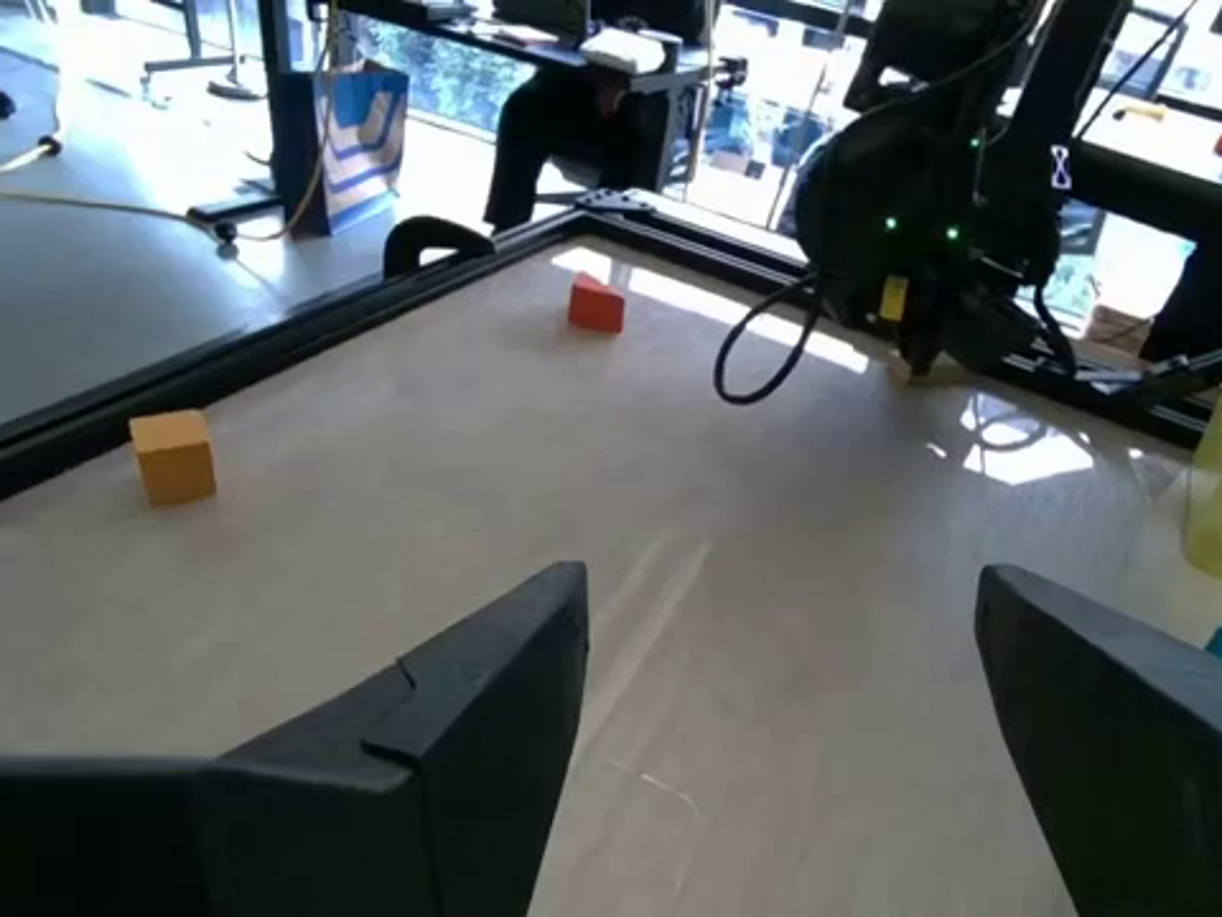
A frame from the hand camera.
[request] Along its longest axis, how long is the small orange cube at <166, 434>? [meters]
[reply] I'd put the small orange cube at <166, 434> at 0.044 meters.
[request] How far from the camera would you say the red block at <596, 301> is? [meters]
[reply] 0.620 meters.
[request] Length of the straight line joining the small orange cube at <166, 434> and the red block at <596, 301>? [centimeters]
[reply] I'd say 31.4 centimeters.
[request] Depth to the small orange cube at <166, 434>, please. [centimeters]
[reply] Its depth is about 38.3 centimeters.
